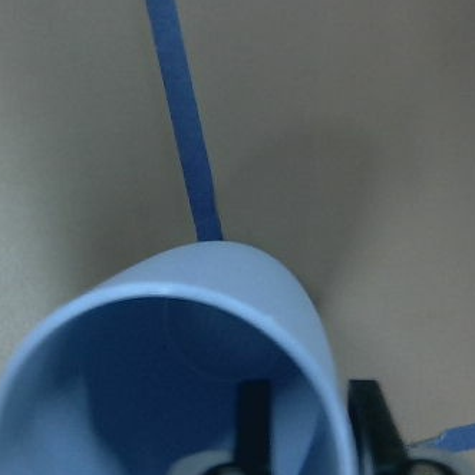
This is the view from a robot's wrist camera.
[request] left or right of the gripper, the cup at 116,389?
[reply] left
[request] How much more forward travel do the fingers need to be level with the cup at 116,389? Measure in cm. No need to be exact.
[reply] 3 cm
